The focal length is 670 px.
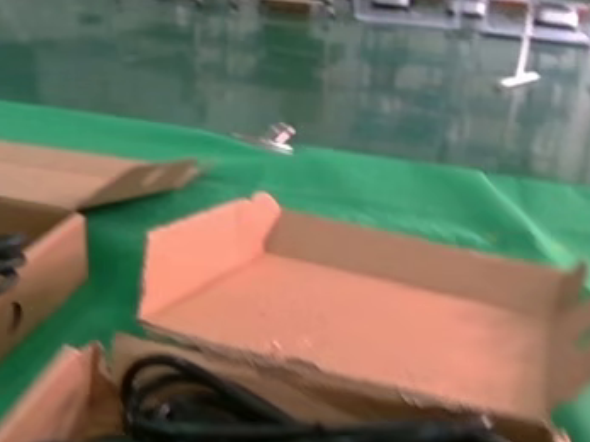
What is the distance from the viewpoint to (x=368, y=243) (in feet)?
1.677

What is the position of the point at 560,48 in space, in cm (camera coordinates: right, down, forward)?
(159.0, -103.4, 395.4)

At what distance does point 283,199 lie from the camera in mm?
604

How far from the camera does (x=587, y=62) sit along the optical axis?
3.724m

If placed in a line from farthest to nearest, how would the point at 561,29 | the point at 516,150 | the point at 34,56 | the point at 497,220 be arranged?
the point at 561,29, the point at 34,56, the point at 516,150, the point at 497,220

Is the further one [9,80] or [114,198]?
[9,80]

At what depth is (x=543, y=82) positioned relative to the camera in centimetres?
336.1

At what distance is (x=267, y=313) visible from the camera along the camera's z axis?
1.367 feet

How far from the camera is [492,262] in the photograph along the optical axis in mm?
478

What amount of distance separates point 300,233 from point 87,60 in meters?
3.185

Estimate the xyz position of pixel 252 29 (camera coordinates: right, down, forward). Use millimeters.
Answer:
(-249, -1142, 4087)

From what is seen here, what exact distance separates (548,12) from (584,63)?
44.5 cm

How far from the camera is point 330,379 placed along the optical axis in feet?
1.099

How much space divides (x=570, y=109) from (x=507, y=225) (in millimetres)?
2714

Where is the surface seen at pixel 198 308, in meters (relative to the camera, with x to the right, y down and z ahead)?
(-0.059, 0.054, 0.409)

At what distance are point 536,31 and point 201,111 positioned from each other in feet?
7.458

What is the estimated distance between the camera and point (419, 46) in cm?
386.1

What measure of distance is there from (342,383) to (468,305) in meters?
0.164

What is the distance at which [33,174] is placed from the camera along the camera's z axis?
62.4 cm

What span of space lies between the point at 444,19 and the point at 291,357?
4.368 m

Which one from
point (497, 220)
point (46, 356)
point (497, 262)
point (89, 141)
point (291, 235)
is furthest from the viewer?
point (89, 141)

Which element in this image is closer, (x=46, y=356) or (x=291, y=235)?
(x=46, y=356)

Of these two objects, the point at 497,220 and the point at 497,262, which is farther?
the point at 497,220
